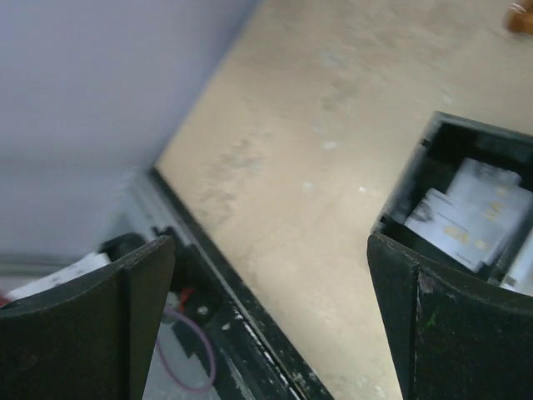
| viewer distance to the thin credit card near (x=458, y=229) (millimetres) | 357 |
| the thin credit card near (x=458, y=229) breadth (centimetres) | 5.7 |
